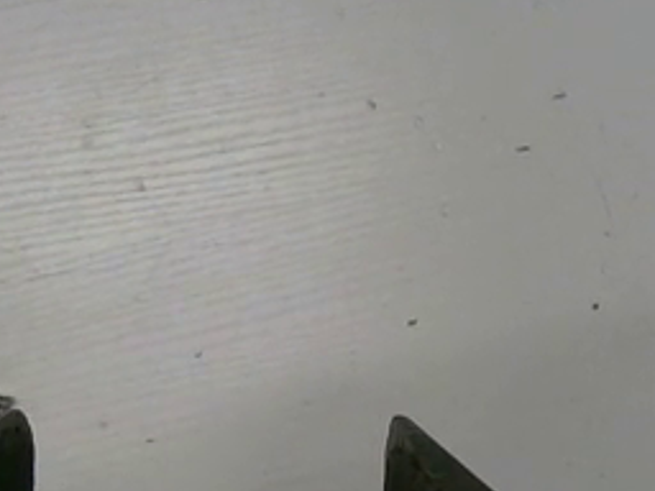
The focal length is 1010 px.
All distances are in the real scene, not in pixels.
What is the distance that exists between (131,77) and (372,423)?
0.141 metres

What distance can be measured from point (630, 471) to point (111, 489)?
16.7 cm

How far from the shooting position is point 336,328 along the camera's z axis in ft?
1.076

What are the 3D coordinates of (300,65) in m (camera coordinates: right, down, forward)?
(-0.010, -0.060, 0.343)

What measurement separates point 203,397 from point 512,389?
3.94 inches

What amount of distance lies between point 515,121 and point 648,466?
12.0 centimetres

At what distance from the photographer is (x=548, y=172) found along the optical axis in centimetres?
33.9

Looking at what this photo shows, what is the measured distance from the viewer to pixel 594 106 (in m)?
0.344

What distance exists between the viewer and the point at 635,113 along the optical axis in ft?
1.127

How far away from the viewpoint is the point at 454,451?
32.3cm

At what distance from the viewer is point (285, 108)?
1.116 feet

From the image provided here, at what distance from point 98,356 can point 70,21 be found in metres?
0.115

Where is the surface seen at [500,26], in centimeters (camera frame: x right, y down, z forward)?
(5.7, -7.2, 34.7)

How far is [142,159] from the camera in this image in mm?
335

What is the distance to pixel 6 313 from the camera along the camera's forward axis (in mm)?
325

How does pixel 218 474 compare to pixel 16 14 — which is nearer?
pixel 218 474

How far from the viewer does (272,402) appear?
12.72 inches

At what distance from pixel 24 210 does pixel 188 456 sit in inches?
3.88

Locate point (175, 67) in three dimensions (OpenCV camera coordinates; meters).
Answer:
(-0.052, -0.060, 0.341)
